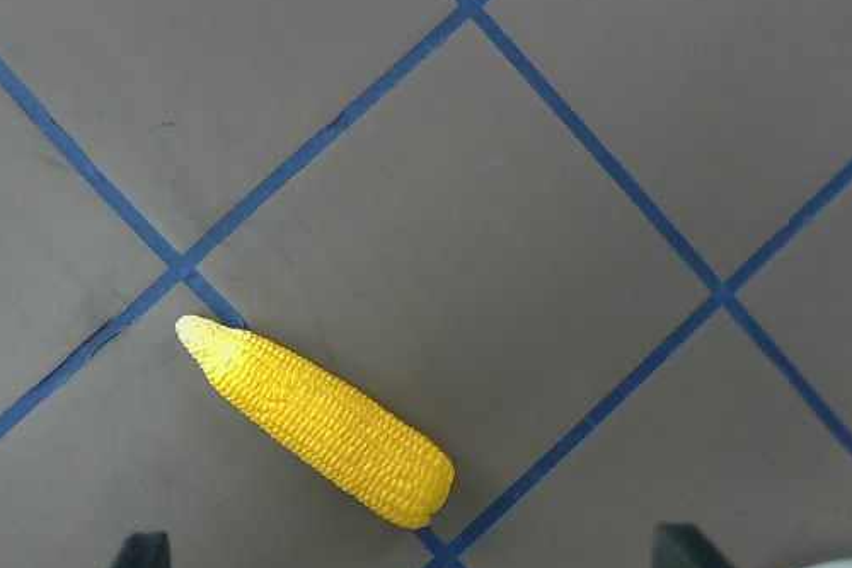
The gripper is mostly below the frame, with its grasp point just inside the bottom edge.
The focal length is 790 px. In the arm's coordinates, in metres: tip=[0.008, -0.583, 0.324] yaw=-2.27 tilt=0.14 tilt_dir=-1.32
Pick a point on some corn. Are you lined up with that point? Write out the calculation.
Corn: pixel (314, 413)
Where the gripper would land: (323, 367)
Gap right in the picture ≈ -0.006 m
Gap up in the picture ≈ -0.022 m
Picture right, in the arm's axes = (cos(yaw), sin(yaw)) = (cos(-2.27), sin(-2.27)) = (-0.644, -0.765)
Picture up, in the arm's axes = (-sin(yaw), cos(yaw)) = (0.765, -0.644)
Move = gap right × picture right + gap up × picture up = -0.006 × (-0.644, -0.765) + (-0.022) × (0.765, -0.644) = (-0.013, 0.019) m
New position = tip + move = (0.008, -0.583) + (-0.013, 0.019) = (-0.005, -0.564) m
Length of the move = √((-0.013)² + 0.019²) = 0.023 m
Lined up (within 0.02 m)? 0.023 ≥ 0.02, so no
